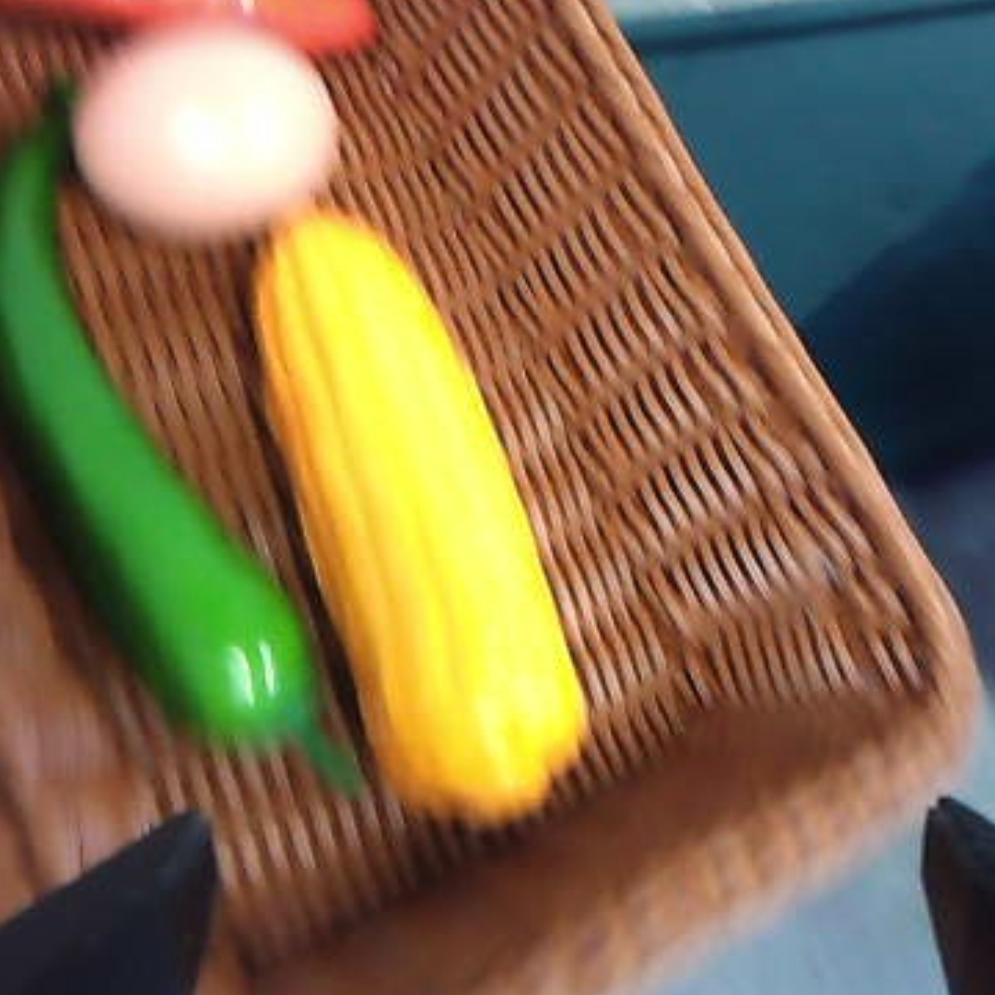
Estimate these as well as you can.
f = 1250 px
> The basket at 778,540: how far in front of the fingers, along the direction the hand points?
Something like 16.7 cm.
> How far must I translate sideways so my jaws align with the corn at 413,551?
Around 3.2 cm to the left.
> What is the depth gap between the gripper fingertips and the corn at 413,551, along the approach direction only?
Around 12.4 cm forward.
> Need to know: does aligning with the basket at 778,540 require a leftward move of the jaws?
no
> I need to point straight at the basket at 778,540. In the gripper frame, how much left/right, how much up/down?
Go 4.6 cm to the right and 3.1 cm down.
